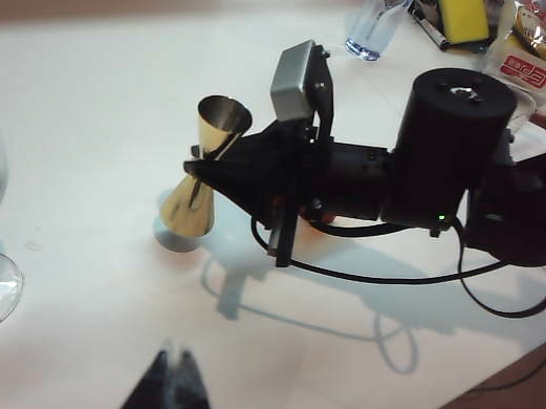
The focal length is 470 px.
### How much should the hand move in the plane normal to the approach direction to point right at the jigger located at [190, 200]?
Left: 20mm / down: 141mm.

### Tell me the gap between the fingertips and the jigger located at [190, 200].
About 325mm.

